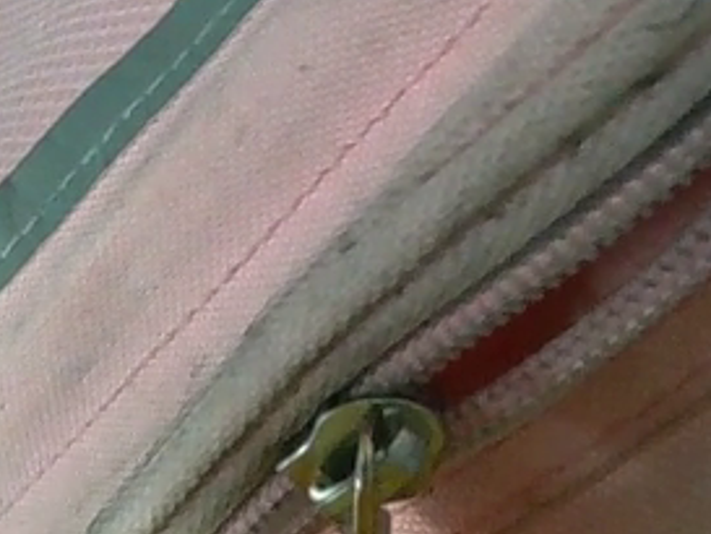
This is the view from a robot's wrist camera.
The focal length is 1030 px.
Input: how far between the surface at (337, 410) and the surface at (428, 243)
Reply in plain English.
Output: About 1.7 cm apart.
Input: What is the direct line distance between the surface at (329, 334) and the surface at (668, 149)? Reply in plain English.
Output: roughly 3.4 cm
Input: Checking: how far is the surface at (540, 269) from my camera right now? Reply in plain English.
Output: I'd estimate 9.3 cm.
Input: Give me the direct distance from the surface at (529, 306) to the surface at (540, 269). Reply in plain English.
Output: Around 0.4 cm, point to point.
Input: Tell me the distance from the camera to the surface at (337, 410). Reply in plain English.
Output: Roughly 8.9 cm.
